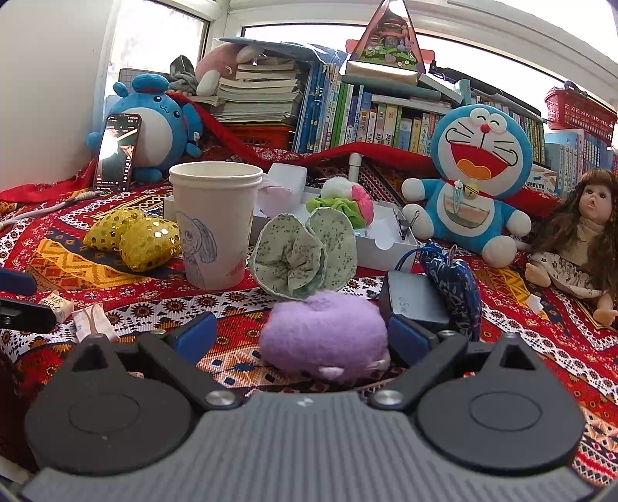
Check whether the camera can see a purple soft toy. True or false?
True.
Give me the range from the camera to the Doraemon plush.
About 0.369 metres.
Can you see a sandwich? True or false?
False.
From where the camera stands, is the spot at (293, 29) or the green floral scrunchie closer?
The green floral scrunchie.
